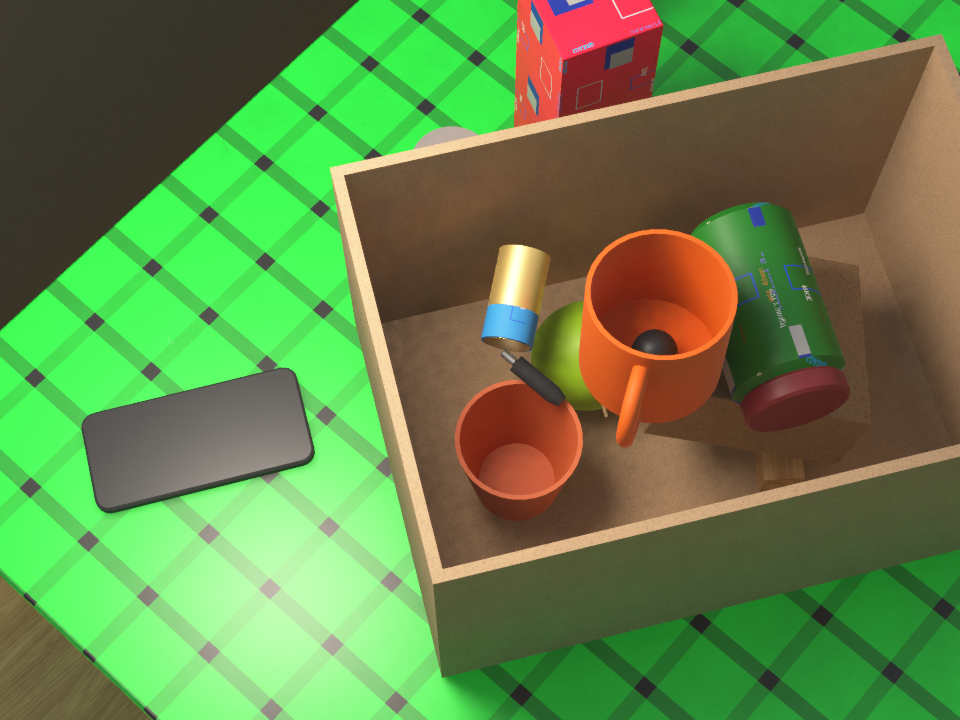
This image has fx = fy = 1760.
viewer distance to the cup seen at x=517, y=448: 119.2 centimetres.
the plug seen at x=534, y=378 distance from lens: 111.3 centimetres.
the jar seen at x=775, y=321 distance to camera: 104.7 centimetres.
